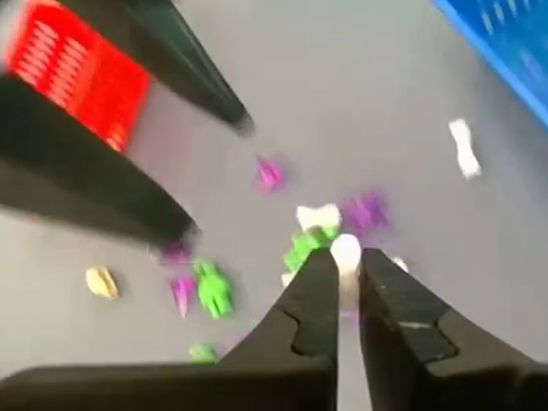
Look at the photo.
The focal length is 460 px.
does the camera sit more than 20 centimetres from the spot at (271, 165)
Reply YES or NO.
YES
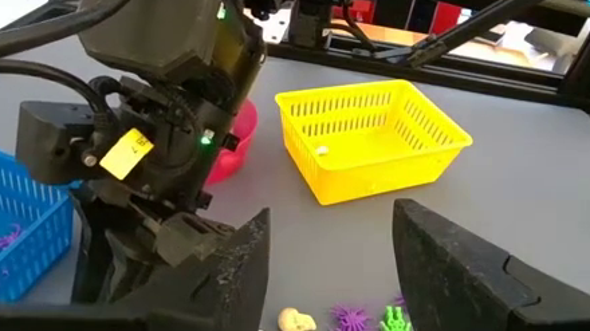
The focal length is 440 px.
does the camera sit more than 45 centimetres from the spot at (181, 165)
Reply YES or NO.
NO
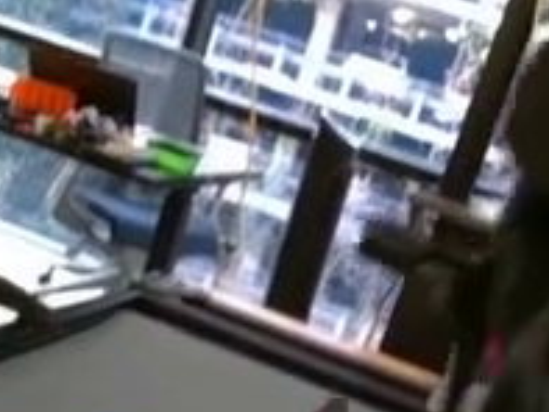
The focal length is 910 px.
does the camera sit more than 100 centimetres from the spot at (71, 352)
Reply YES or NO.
NO
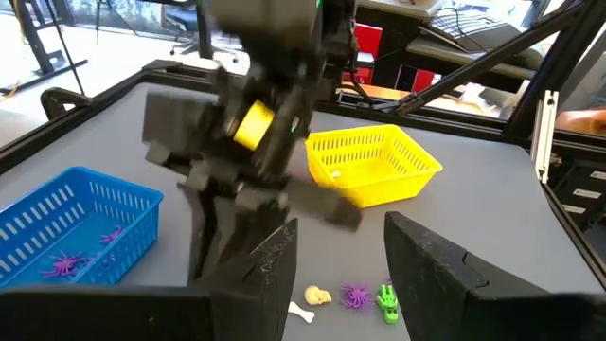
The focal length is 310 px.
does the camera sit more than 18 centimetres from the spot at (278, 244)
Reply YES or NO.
NO
